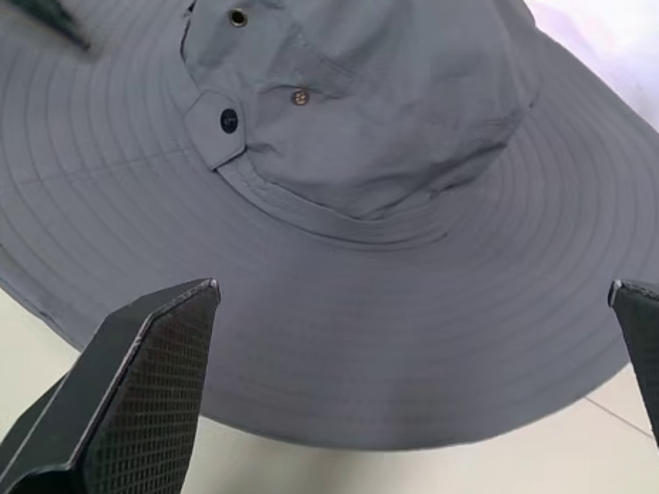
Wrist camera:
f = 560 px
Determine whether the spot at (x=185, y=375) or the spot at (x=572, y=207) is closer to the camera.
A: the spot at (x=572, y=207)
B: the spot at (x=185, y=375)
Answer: B
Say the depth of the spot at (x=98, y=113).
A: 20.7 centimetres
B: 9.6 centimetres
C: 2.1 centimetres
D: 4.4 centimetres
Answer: A
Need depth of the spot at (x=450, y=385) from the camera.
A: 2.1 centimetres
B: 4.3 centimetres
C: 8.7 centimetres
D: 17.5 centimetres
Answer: D
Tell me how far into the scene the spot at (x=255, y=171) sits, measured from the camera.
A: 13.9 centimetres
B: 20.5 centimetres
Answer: B
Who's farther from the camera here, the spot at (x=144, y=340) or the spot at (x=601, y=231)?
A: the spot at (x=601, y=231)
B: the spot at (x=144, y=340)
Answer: A
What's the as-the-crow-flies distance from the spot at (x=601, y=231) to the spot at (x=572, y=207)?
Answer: 1.6 centimetres.
